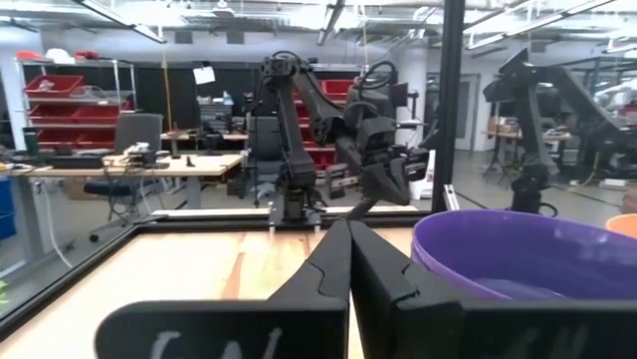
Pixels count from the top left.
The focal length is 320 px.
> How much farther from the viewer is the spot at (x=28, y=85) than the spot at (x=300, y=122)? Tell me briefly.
9.5 ft, approximately.
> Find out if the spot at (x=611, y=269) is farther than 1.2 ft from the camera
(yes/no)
No
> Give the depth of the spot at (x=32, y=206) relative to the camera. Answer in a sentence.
Its depth is about 7.6 ft.
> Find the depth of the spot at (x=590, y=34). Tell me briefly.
Somewhere near 14.8 ft.
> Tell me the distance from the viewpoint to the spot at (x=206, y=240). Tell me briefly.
Maybe 2.3 ft.
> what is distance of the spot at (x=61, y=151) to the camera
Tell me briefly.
Roughly 7.1 ft from the viewpoint.
